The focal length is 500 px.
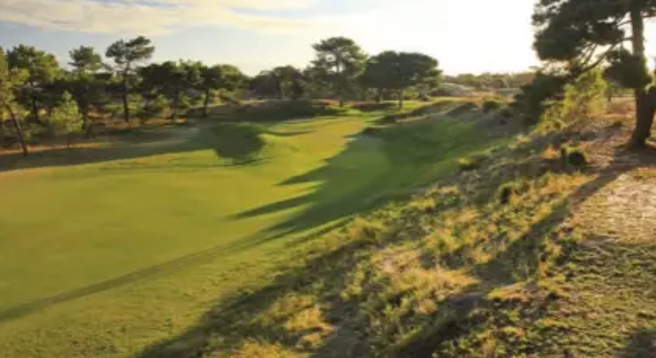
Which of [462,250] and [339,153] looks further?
[339,153]

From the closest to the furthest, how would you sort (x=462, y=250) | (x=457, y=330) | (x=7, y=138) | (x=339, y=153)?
(x=457, y=330) < (x=462, y=250) < (x=339, y=153) < (x=7, y=138)

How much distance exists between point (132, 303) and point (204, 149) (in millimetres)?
31633

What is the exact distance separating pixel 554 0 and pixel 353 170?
19.9 meters

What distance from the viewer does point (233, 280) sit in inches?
674

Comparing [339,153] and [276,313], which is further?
[339,153]

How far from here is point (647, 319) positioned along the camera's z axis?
28.0 ft

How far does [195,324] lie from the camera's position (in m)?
14.1

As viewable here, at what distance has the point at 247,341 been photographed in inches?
480

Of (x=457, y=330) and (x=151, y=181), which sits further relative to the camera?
(x=151, y=181)

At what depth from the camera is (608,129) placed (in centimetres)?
2724

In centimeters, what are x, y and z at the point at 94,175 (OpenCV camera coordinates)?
(-1553, -32, 3407)

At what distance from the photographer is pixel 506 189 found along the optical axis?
19288mm

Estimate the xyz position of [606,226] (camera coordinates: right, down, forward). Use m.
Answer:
(7.09, 1.21, 12.50)

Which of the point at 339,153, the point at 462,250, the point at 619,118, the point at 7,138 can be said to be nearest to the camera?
the point at 462,250

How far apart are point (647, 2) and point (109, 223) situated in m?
24.5

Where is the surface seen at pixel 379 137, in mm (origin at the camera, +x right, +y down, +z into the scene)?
(5637, -4604, 54253)

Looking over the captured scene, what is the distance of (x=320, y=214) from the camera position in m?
25.5

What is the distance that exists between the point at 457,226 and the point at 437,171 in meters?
14.6

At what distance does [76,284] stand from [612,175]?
19.0 metres

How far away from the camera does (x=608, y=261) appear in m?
10.7

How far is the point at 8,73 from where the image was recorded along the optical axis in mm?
51311

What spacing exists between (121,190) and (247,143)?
19572 mm
